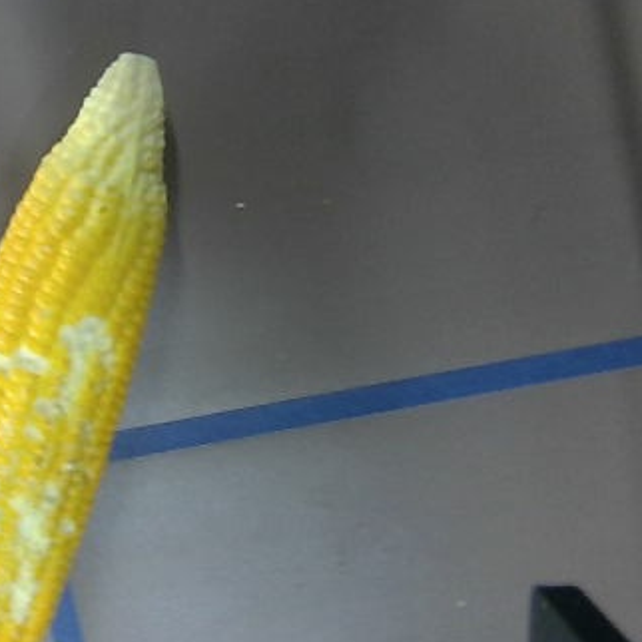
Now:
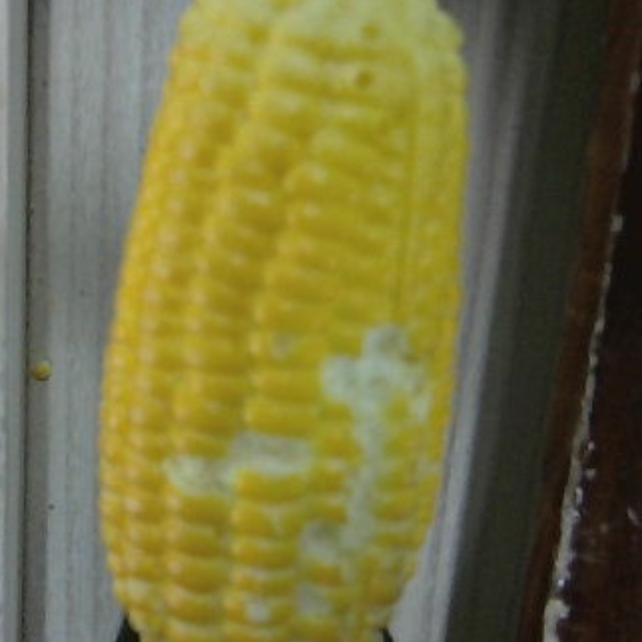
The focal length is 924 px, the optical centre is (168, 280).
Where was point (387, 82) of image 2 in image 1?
moved
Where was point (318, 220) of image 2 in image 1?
moved
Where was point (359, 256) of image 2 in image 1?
moved
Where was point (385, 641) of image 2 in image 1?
moved
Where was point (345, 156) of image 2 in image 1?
moved
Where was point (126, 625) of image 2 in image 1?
moved
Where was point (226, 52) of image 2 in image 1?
moved
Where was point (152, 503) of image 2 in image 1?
moved
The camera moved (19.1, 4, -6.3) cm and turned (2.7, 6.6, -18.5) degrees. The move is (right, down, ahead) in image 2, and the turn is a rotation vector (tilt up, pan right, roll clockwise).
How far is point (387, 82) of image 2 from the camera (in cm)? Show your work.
In image 1: it moved, so can't triangulate
Estimated depth ≈ 11.1 cm
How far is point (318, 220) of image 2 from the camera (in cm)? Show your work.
In image 1: it moved, so can't triangulate
Estimated depth ≈ 11.1 cm
